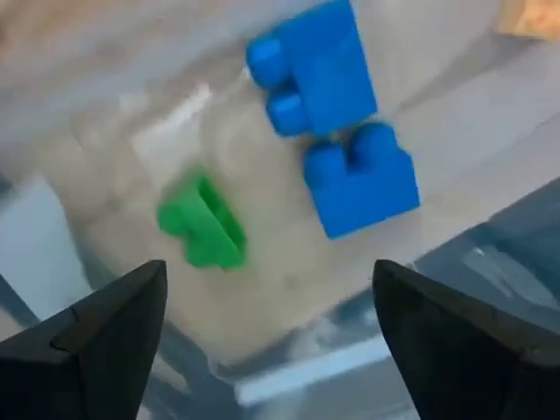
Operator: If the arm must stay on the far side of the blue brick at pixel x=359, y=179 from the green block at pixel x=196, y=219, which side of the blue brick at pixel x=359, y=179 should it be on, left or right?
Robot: right
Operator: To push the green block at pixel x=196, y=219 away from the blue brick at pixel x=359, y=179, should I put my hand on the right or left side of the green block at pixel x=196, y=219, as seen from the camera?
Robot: right
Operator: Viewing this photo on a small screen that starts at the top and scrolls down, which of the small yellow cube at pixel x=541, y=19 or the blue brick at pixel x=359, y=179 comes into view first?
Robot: the small yellow cube
